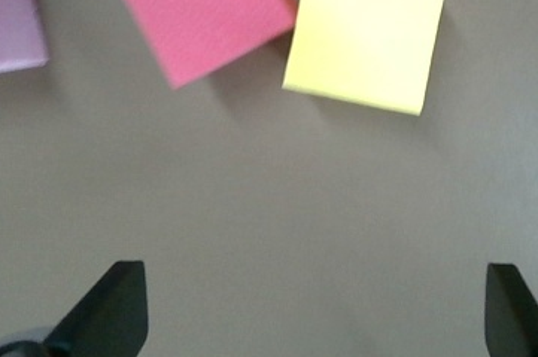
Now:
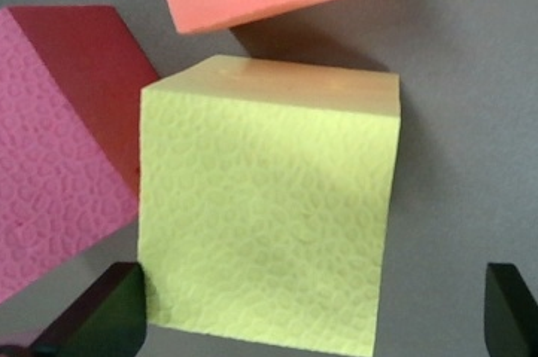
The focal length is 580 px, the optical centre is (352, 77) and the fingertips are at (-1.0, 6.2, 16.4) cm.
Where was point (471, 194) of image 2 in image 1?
[480, 62]
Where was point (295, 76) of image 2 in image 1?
out of view
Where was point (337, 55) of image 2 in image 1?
out of view
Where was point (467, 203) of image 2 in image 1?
[476, 67]
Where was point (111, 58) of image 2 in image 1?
out of view
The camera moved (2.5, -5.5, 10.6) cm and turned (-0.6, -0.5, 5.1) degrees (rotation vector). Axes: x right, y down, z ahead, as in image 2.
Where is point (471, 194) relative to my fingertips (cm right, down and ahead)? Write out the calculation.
Match in image 1: (480, 62)
Lens distortion: small
Corrected for the turn = (480, 62) rotated by (0.6, 0.5, -5.1) degrees = (483, 44)
Parallax in y = 44 - 194 = -150 px
Pixels from centre = 44 - 77 = -33 px
Depth = (focal length · move down - pixels from centre · move ahead) / parallax = (580 · (-5.5) - (-33) · 10.6) / (-150) = (-3190 - (-349.8)) / (-150) = -2840.2 / (-150) = 18.9 cm
Right of the camera = (x - centre x) · depth / focal length = (471 - 352) · 18.9 / 580 = 3.9 cm
Down from the camera = (y - centre y) · depth / focal length = (194 - 77) · 18.9 / 580 = 3.8 cm
From the fingertips = (right, down, depth) - fingertips = (3.9, 3.8, 18.9) - (-1.0, 6.2, 16.4) = (4.9, -2.4, 2.5) cm
Would the fingertips close on that exact spot? no
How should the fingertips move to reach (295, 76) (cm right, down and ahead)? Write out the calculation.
Match in image 1: out of view, so can't triangulate
Depth ≈ 17.0 cm
Right of the camera = (x - centre x) · depth / focal length = (295 - 352) · 17.0 / 580 = -1.7 cm
Down from the camera = (y - centre y) · depth / focal length = (76 - 77) · 17.0 / 580 = 0.0 cm
From the fingertips = (right, down, depth) - fingertips = (-1.7, 0.0, 17.0) - (-1.0, 6.2, 16.4) = (-0.7, -6.2, 0.6) cm
Would the fingertips close on that exact spot? no
